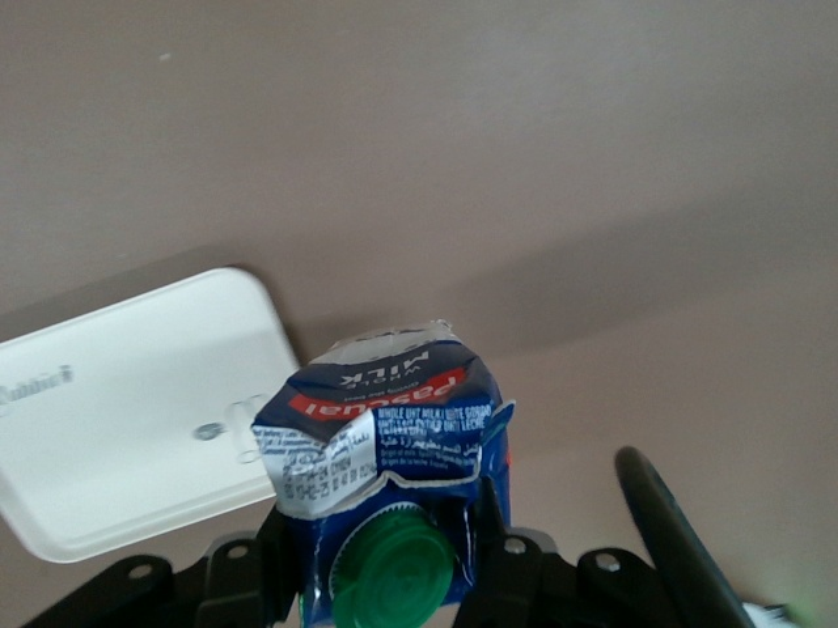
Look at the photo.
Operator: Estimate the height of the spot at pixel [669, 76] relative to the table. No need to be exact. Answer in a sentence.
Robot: Measured up from the table, the spot at pixel [669, 76] is at 0mm.
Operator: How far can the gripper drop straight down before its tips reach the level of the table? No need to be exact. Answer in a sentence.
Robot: The tool tip's height over the table is 283mm.
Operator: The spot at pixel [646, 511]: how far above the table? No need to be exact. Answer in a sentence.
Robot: Measured up from the table, the spot at pixel [646, 511] is at 327mm.
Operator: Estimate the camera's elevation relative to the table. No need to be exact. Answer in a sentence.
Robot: The camera is 423mm above the table.
